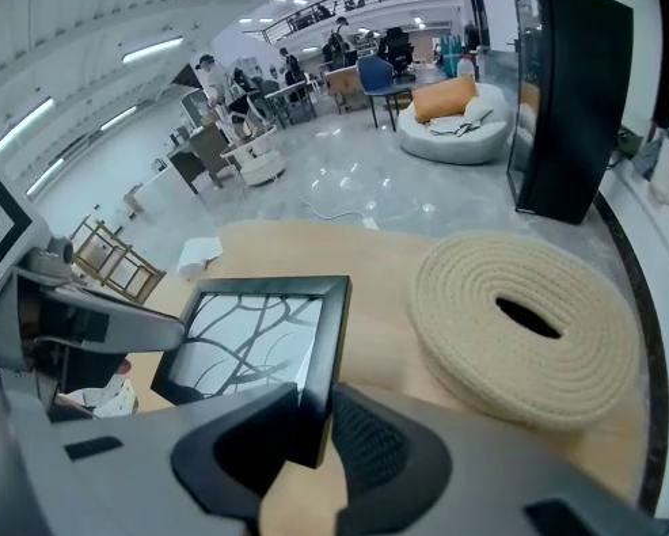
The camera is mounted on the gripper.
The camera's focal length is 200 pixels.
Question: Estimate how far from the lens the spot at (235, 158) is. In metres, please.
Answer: 2.381 metres

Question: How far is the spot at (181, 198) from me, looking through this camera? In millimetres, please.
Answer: 2953 millimetres

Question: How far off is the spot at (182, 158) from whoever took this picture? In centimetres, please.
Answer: 225.4 centimetres

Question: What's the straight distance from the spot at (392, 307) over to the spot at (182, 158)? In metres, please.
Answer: 3.380 metres

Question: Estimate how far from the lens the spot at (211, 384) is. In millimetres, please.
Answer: 116 millimetres

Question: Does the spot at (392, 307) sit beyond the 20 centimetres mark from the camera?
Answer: yes

